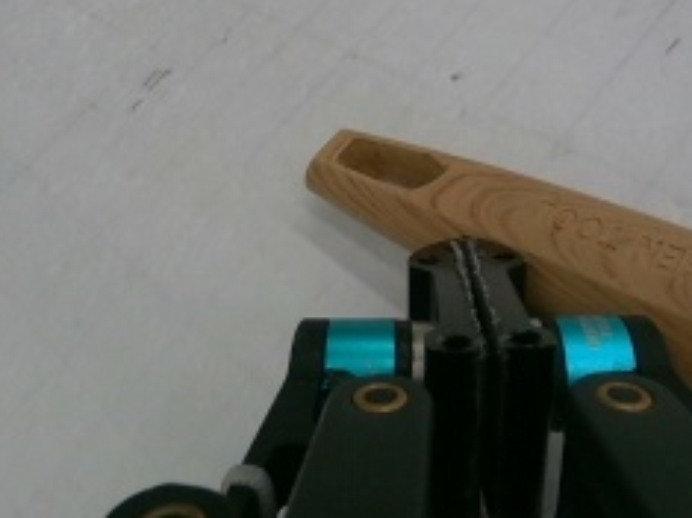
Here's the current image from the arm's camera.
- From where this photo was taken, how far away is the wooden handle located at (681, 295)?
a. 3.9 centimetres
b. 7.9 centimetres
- b. 7.9 centimetres
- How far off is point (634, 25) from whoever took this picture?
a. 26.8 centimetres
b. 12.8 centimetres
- b. 12.8 centimetres
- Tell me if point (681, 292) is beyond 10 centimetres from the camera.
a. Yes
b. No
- b. No
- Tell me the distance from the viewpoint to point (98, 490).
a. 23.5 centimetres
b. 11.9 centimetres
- b. 11.9 centimetres
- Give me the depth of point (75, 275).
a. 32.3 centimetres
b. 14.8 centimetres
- b. 14.8 centimetres
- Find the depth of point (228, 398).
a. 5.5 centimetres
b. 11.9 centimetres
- b. 11.9 centimetres
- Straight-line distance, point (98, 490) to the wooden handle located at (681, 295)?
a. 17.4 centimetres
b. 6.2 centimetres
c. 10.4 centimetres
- c. 10.4 centimetres
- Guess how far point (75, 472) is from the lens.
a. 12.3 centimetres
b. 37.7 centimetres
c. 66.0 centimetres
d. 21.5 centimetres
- a. 12.3 centimetres
